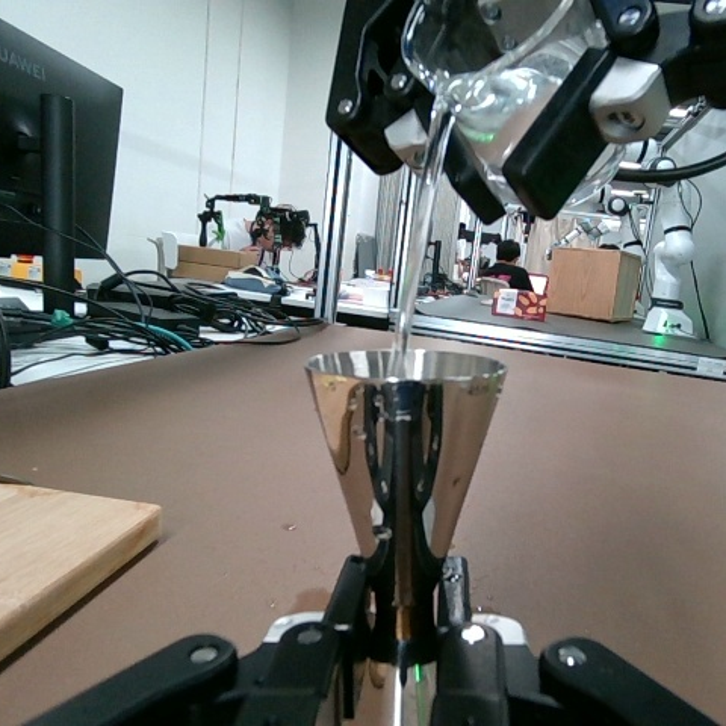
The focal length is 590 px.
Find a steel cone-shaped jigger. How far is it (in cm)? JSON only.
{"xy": [404, 434], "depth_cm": 11.2}
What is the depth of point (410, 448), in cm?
11.3
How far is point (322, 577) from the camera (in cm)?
29.9
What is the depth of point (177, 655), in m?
0.108
